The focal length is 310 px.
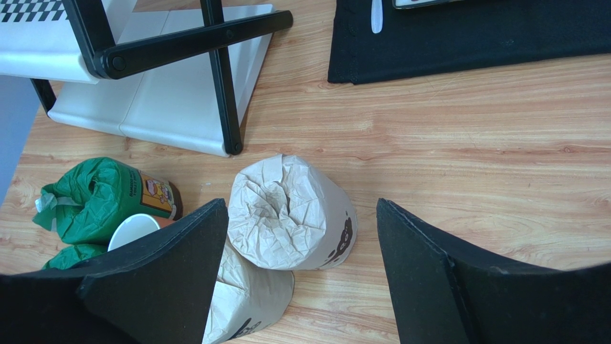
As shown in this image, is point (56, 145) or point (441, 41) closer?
point (441, 41)

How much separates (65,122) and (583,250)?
81.8cm

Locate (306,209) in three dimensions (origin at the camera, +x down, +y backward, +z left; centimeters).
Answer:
(3.2, -26.2, -0.4)

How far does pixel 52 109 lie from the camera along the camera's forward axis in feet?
2.034

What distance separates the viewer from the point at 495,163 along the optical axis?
32.3 cm

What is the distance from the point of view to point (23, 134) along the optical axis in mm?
678

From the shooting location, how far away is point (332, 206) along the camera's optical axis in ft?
0.909

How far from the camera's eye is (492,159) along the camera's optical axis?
0.326 meters

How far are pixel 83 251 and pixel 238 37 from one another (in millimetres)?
310

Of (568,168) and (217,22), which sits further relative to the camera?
(217,22)

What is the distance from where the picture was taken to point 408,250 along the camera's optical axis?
0.330 feet

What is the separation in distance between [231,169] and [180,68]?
20.9 centimetres

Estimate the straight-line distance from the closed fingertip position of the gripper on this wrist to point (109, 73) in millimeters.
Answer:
209

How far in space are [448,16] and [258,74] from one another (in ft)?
0.892

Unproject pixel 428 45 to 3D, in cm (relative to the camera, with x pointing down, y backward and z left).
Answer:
(-15.5, -37.9, -15.7)

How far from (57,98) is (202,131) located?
405mm

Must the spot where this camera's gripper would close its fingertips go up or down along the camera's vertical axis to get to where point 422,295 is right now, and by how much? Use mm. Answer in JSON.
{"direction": "down", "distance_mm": 19}

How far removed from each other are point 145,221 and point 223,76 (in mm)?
196

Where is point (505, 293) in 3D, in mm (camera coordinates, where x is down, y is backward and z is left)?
(21, -52, -35)

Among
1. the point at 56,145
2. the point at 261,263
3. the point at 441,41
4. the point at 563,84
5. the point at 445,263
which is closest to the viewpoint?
the point at 445,263

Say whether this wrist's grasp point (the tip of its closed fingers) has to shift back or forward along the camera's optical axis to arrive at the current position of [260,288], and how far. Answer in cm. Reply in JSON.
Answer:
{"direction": "forward", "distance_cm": 13.7}

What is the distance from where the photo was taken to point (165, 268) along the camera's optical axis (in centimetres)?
8.7

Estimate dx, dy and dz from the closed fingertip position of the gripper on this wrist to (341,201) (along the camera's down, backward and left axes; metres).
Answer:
(0.014, -0.157, -0.040)

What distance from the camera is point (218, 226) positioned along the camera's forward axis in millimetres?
137

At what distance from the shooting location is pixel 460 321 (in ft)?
0.219

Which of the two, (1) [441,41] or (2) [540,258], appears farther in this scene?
(1) [441,41]

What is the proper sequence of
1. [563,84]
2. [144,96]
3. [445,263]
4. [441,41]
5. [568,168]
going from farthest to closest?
[144,96] → [441,41] → [563,84] → [568,168] → [445,263]
